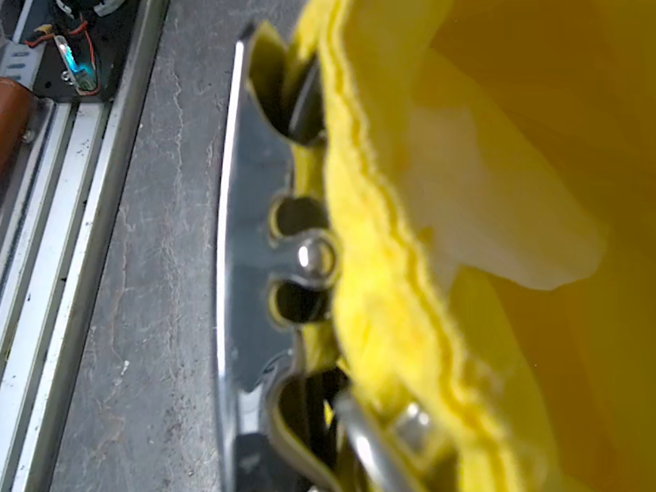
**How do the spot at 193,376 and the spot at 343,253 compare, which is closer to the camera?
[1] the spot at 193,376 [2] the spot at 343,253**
2

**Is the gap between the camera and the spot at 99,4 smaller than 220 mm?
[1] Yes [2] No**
2

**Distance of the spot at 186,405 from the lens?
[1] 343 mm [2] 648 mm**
1

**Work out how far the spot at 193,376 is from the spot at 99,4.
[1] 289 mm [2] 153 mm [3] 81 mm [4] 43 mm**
1

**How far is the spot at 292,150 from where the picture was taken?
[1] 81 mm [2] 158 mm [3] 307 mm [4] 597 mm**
1

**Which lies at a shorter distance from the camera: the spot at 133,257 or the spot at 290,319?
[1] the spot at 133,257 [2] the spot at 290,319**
2

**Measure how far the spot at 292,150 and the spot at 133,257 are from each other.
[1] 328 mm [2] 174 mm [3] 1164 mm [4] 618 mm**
1

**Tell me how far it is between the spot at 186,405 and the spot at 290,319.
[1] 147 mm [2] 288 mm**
2

